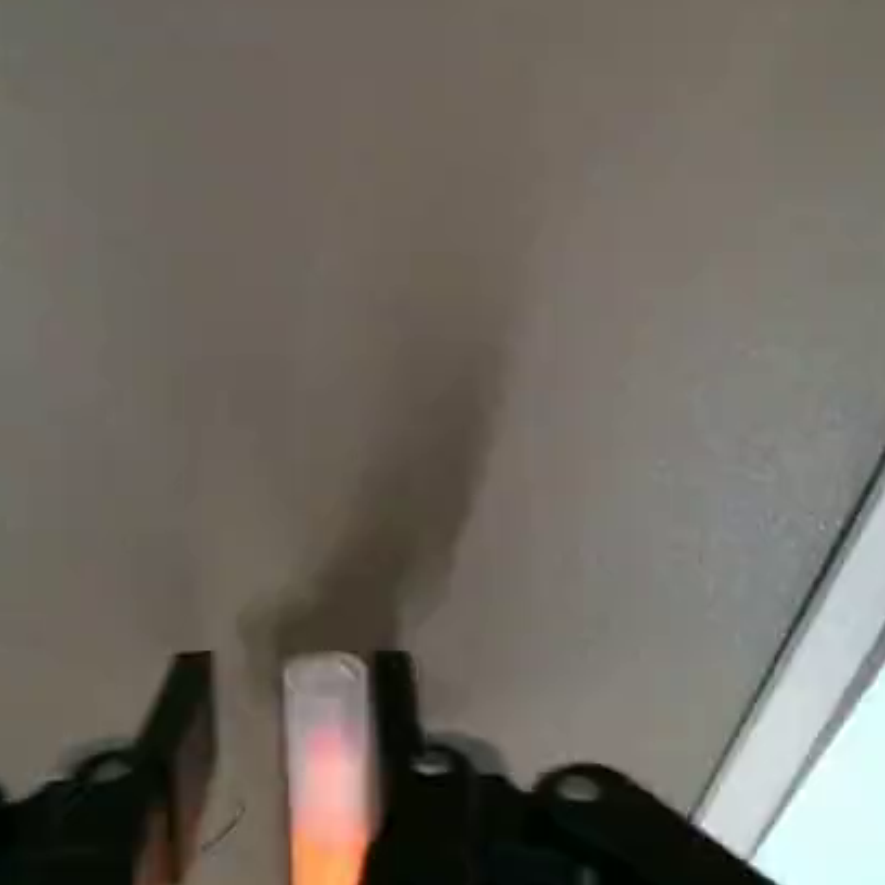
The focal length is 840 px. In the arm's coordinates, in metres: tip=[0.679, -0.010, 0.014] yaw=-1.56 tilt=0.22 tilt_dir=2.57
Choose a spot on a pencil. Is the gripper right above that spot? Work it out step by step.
Pencil: pixel (330, 784)
Spot straight below the gripper: (305, 660)
Error right in the image ≈ 0.006 m
Error up in the image ≈ -0.026 m
Image right, in the arm's axes = (cos(yaw), sin(yaw)) = (cos(-1.56), sin(-1.56)) = (0.011, -1.000)
Image up, in the arm's axes = (-sin(yaw), cos(yaw)) = (1.000, 0.011)
Move = error right × image right + error up × image up = 0.006 × (0.011, -1.000) + (-0.026) × (1.000, 0.011) = (-0.026, -0.006) m
Target = tip + move = (0.679, -0.010) + (-0.026, -0.006) = (0.653, -0.016) m
Distance to move = √((-0.026)² + (-0.006)²) = 0.027 m
Lined up (within 0.02 m)? 0.027 ≥ 0.02, so no
